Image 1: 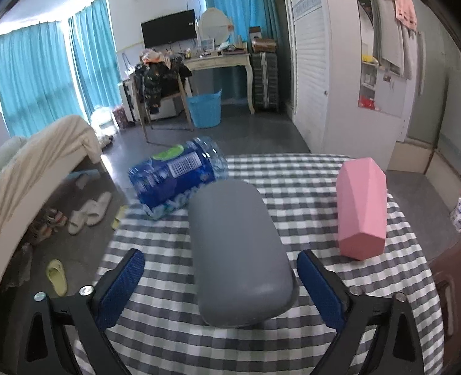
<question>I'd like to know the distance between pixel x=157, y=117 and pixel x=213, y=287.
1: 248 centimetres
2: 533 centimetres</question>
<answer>1</answer>
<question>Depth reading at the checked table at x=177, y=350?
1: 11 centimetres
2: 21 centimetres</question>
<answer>1</answer>
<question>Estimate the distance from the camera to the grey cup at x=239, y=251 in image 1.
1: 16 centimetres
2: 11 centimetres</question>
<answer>2</answer>
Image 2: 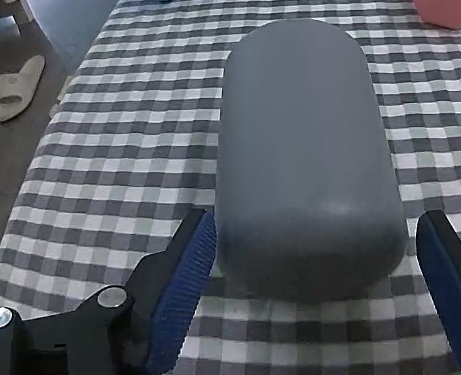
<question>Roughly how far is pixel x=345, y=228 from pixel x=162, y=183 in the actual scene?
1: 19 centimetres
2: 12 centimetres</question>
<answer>2</answer>
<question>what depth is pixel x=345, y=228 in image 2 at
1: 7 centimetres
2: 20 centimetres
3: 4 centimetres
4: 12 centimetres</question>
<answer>4</answer>
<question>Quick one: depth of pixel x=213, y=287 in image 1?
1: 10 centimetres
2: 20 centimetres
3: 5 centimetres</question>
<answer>1</answer>
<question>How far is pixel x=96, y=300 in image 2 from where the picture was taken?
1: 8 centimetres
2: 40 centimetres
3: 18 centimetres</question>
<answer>1</answer>
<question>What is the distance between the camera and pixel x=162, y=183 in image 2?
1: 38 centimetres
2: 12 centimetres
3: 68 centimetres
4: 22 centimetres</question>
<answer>4</answer>
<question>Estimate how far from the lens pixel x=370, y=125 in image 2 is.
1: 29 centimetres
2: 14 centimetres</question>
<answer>2</answer>
